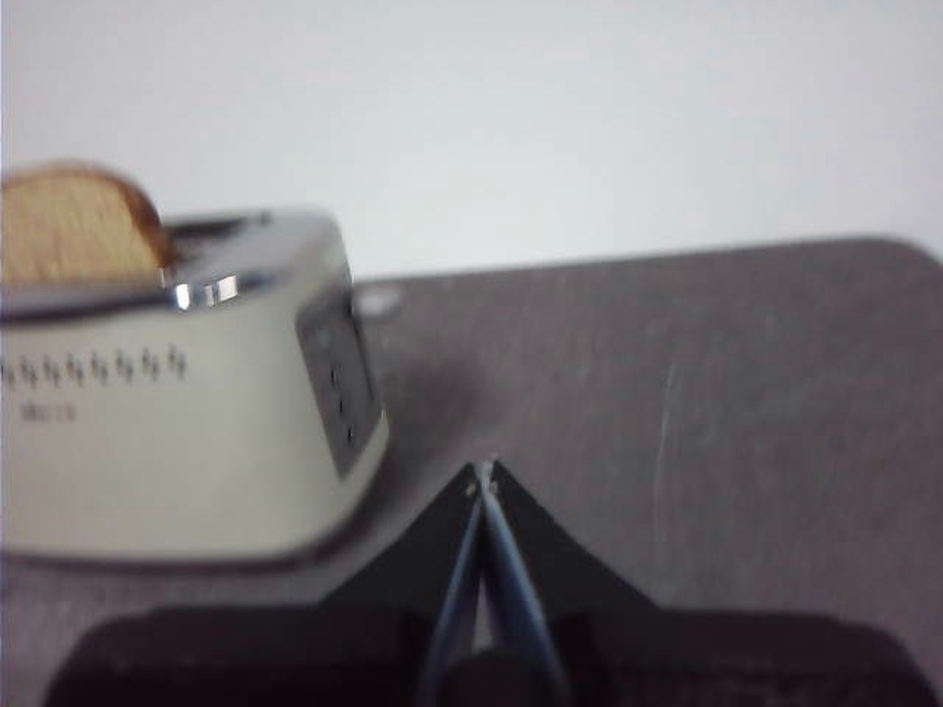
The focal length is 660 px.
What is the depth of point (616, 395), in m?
0.511
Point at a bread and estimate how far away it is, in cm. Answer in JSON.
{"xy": [80, 224], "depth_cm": 35.2}
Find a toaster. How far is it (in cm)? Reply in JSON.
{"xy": [195, 416], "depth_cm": 32.9}
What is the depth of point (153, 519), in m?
0.365
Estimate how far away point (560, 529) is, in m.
0.099
